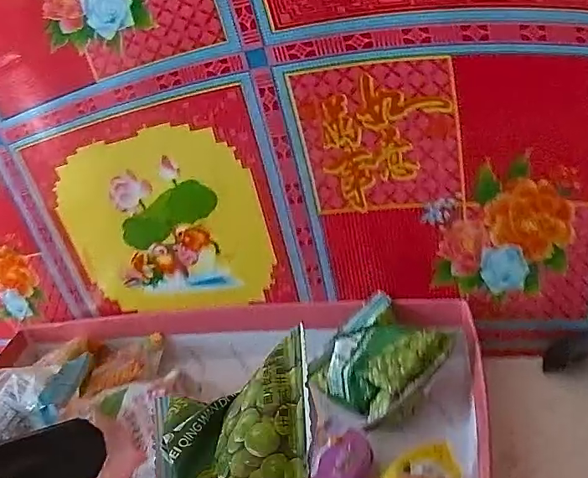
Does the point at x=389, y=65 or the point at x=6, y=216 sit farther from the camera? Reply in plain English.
Ranking the point at x=389, y=65 and the point at x=6, y=216 by depth, the farther comes out as the point at x=6, y=216.
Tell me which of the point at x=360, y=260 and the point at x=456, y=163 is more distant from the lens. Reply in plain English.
In this photo, of the point at x=360, y=260 and the point at x=456, y=163, the more distant one is the point at x=360, y=260.
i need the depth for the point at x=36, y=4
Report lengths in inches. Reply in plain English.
The depth of the point at x=36, y=4 is 7.8 inches.
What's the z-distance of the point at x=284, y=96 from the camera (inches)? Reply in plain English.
The distance from the camera to the point at x=284, y=96 is 8.1 inches.
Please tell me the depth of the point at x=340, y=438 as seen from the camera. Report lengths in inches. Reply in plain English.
The depth of the point at x=340, y=438 is 7.7 inches.
